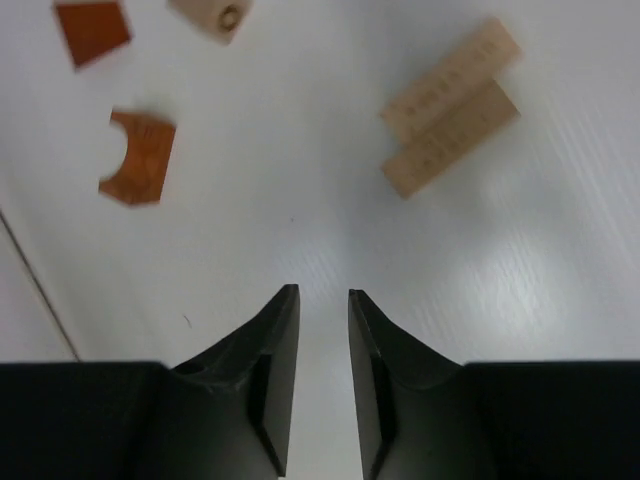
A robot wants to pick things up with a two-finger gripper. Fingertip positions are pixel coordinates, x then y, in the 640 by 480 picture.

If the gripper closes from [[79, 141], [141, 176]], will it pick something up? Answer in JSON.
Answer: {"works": false, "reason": "finger_hits_object"}

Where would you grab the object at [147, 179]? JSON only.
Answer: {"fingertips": [[143, 209], [145, 106]]}

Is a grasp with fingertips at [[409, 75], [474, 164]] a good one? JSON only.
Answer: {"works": true}

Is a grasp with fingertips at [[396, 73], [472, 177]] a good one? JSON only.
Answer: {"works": true}

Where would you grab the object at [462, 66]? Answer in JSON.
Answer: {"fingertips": [[408, 65], [484, 167]]}

